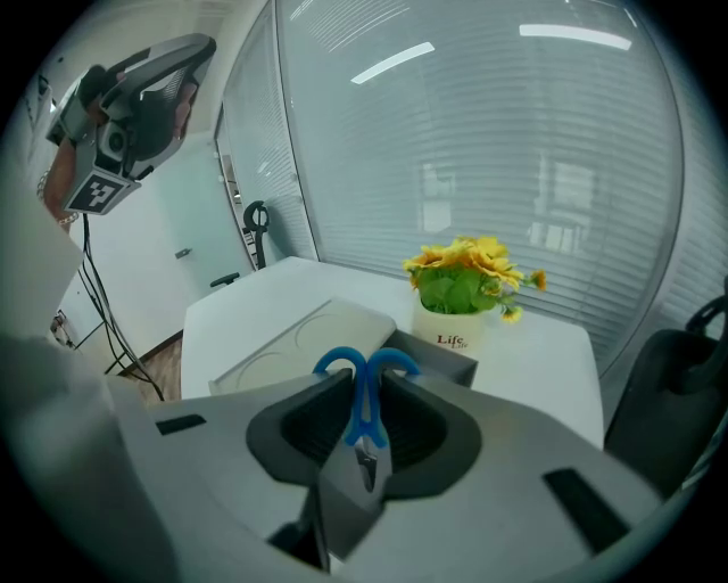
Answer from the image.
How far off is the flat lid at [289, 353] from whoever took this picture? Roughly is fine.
Roughly 212 mm from the viewpoint.
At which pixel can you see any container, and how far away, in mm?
[445, 355], 200 mm
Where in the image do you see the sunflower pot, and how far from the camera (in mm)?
[462, 289], 201 mm
